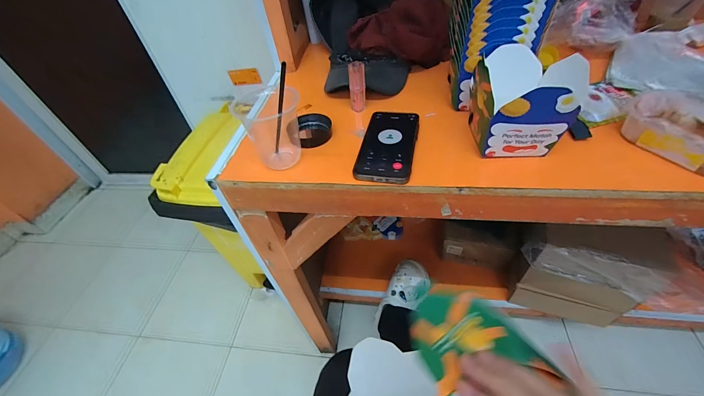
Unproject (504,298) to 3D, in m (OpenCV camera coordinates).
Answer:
(0.486, 0.320, 0.951)

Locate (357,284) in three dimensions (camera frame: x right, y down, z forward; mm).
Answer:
(22, 331, 1147)

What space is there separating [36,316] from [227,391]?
0.860 m

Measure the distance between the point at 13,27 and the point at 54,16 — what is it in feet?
0.578

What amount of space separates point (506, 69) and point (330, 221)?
34.4cm

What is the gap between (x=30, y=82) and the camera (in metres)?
1.377

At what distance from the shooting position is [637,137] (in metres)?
0.407

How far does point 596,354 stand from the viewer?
3.488 feet

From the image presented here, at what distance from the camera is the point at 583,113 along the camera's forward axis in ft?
1.501

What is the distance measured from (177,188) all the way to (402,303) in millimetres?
718

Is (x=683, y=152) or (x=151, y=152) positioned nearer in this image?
(x=683, y=152)

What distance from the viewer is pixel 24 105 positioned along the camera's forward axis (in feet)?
4.553

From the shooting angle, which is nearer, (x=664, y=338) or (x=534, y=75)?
(x=534, y=75)

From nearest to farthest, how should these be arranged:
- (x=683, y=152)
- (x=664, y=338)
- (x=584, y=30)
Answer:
(x=683, y=152) → (x=584, y=30) → (x=664, y=338)

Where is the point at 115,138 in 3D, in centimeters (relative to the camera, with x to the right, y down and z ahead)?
(-138.2, -34.9, 174.8)

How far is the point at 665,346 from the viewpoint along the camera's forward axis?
3.179 feet

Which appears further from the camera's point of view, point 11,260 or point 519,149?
point 11,260

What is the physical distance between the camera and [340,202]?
0.442m

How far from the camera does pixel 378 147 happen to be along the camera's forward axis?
0.448 meters

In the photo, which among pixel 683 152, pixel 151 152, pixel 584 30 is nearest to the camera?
pixel 683 152

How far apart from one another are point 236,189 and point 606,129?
553 mm

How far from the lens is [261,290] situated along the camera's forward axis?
3.940 feet

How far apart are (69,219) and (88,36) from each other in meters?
0.955
